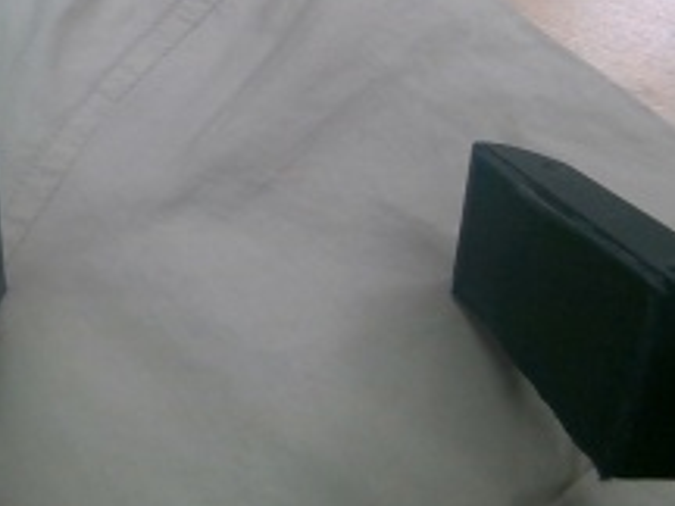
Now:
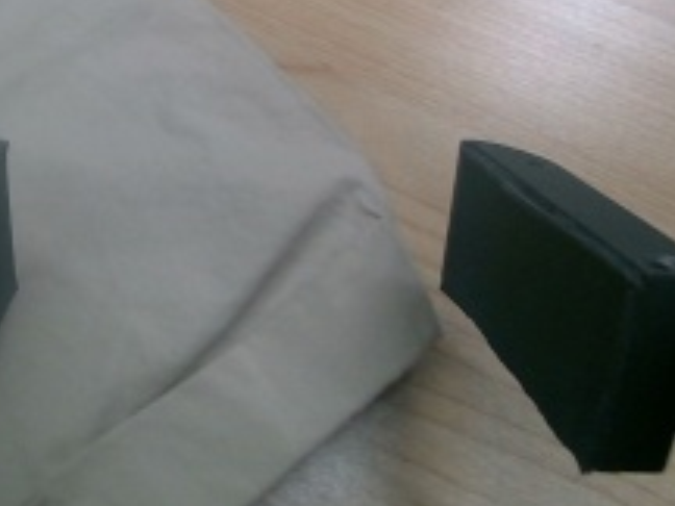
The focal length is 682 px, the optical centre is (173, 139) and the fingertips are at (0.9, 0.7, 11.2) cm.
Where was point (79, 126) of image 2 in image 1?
[420, 148]
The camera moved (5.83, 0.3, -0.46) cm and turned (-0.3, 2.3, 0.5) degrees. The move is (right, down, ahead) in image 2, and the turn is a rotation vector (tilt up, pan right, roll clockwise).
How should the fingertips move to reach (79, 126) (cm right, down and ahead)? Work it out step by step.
Same point in image 1: (420, 148)
Lens distortion: small
Corrected for the turn = (420, 148) rotated by (0.3, -2.3, -0.5) degrees = (390, 142)
Shift in x = 390 − 79 = 311 px
Pixels from centre = 390 − 173 = 217 px
Depth = (focal length × move right − pixels from centre × move ahead) / shift = (682 × 5.83 − 217 × (-0.46)) / 311 = (3976.06 − (-99.82)) / 311 = 4075.88 / 311 = 13.1 cm
Right of the camera = (x − centre x) × depth / focal length = (79 − 173) × 13.1 / 682 = -1.8 cm
Down from the camera = (y − centre y) × depth / focal length = (126 − 139) × 13.1 / 682 = -0.2 cm
From the fingertips = (right, down, depth) − fingertips = (-1.8, -0.2, 13.1) − (0.9, 0.7, 11.2) = (-2.7, -0.9, 1.9) cm
Is that point where the fingertips would close? no
